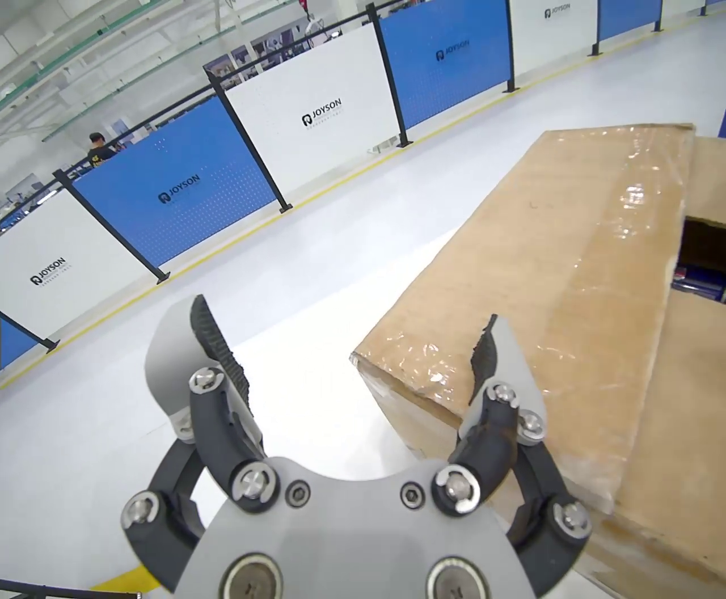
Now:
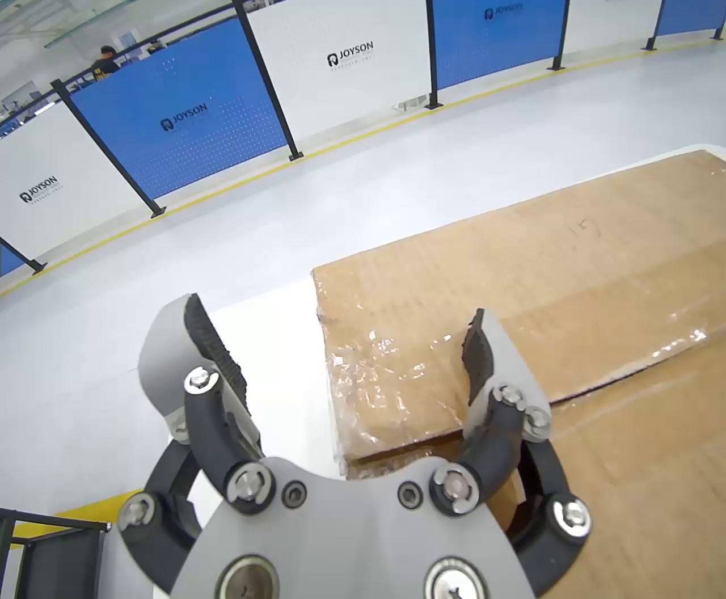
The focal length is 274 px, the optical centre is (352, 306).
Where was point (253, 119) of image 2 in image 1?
[242, 182]
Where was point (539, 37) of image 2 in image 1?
[490, 64]
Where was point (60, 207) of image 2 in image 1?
[70, 285]
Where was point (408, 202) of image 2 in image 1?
[395, 233]
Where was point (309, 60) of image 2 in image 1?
[286, 123]
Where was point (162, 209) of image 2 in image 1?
[166, 274]
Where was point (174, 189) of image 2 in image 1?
[176, 255]
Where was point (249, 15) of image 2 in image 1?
[227, 92]
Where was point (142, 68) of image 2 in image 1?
[136, 150]
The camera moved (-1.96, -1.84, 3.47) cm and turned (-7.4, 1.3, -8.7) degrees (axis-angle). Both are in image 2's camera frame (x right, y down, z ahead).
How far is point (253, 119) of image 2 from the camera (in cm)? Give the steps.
In image 1: (242, 182)
Lens distortion: small
Corrected for the turn = (242, 182) rotated by (7.4, -1.3, 8.7) degrees = (251, 118)
Parallax in x = 251 - 253 = -2 px, too small to triangulate
Depth by eye ~ 226.3 cm
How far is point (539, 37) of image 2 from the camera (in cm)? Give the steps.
In image 1: (490, 64)
Lens distortion: too large to triangulate
Depth by eye ~ 232.9 cm
